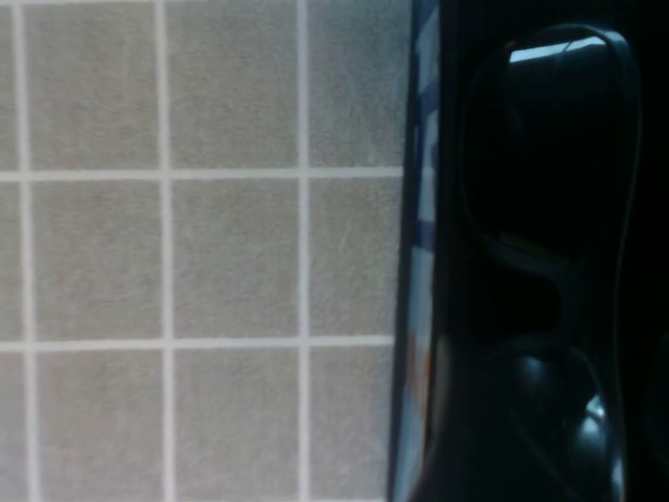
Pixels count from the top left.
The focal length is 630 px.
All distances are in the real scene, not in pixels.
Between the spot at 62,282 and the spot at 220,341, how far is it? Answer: 4.7 cm
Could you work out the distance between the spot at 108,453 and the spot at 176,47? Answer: 11.6 cm
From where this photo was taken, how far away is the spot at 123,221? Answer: 17.7 cm
